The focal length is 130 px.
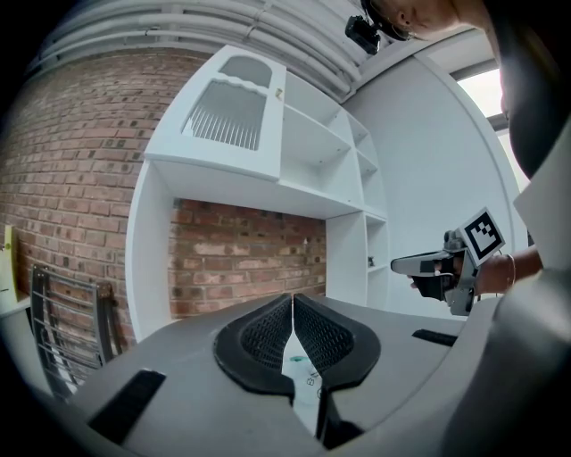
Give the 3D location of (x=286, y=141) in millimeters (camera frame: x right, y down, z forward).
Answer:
(-15, -396, 558)

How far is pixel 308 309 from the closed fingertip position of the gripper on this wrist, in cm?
2.5

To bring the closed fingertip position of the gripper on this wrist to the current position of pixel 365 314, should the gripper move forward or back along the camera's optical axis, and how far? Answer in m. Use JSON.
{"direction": "back", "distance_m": 0.045}

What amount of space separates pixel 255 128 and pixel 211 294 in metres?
0.598

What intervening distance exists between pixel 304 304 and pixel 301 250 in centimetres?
64.1

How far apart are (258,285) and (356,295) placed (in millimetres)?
438

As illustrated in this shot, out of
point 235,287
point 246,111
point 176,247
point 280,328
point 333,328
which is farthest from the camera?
point 235,287

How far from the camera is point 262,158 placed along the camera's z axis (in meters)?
0.292

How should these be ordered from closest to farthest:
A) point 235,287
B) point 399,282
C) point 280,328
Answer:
point 280,328, point 235,287, point 399,282

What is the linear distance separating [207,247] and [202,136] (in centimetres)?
40.0

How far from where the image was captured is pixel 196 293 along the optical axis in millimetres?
434

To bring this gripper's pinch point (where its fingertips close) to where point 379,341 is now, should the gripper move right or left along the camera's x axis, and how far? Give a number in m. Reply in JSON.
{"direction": "right", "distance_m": 0.030}

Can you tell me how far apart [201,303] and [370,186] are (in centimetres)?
107.6

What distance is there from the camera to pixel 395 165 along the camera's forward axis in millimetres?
707

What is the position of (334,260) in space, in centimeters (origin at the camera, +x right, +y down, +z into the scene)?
(22.0, 16.3, 64.7)

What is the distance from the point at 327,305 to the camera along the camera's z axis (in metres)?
0.082

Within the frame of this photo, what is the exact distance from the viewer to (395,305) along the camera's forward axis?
611 millimetres

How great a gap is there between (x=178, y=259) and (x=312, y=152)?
764 millimetres

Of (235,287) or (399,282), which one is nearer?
(235,287)

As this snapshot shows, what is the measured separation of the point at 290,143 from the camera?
570mm

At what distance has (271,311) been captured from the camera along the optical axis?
7.9 centimetres

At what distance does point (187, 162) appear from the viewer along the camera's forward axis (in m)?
0.217

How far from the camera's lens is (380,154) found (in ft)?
2.616

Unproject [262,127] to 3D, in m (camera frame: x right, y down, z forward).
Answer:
(-0.072, -0.264, 0.303)

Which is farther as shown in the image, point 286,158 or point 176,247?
point 286,158

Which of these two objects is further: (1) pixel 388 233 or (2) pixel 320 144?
(1) pixel 388 233

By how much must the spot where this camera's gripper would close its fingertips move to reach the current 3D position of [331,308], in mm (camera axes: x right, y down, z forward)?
(19, -1, -32)
